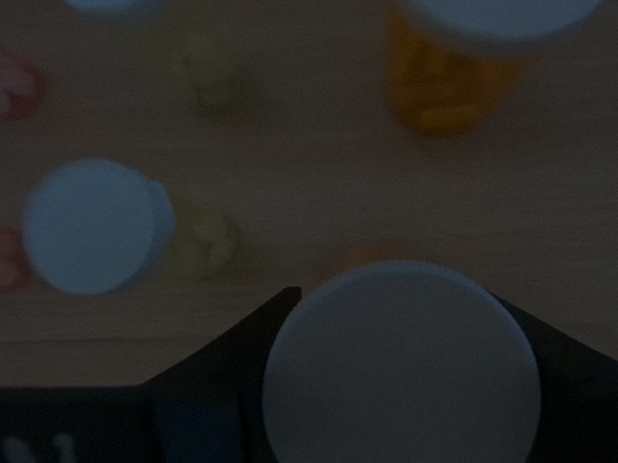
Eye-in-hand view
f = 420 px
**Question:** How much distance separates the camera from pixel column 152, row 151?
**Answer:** Maybe 6.1 inches.

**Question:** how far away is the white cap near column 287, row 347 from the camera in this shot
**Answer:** The camera is 2.9 inches from the white cap near column 287, row 347.

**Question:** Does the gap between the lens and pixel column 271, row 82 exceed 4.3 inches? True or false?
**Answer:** true

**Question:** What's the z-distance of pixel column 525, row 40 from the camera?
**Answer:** 3.2 inches or so.

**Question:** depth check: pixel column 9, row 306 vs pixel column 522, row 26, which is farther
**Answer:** That's pixel column 9, row 306.

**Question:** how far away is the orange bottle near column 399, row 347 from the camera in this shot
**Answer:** It's about 2.8 inches away.

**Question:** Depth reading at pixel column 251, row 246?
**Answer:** 5.8 inches.

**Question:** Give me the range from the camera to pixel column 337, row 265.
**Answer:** Looks like 5.7 inches.

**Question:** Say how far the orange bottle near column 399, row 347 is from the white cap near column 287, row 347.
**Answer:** It's about 0.8 inches.

